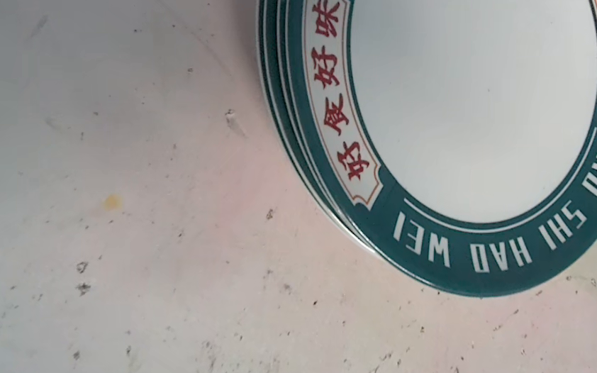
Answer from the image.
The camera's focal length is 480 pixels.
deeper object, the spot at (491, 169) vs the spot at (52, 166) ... The spot at (491, 169)
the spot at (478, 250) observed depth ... 18.7 centimeters
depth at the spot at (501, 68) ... 20.8 centimeters
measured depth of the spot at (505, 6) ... 20.5 centimeters
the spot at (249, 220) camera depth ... 19.1 centimeters
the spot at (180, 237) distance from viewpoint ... 18.4 centimeters
